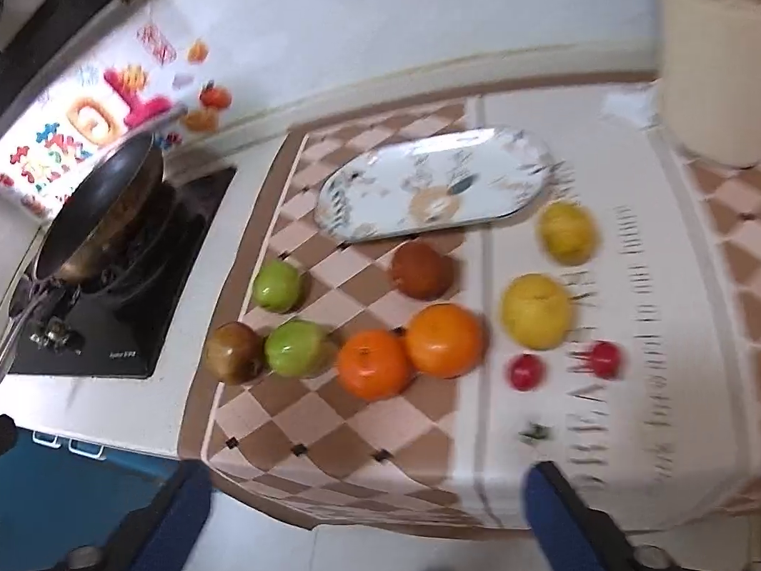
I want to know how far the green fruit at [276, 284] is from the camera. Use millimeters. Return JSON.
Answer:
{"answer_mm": 472}
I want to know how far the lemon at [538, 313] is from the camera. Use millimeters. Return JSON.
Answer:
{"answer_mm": 335}
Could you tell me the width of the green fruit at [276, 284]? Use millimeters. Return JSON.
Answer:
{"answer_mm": 52}
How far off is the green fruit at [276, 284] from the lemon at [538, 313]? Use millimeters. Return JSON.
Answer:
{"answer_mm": 276}
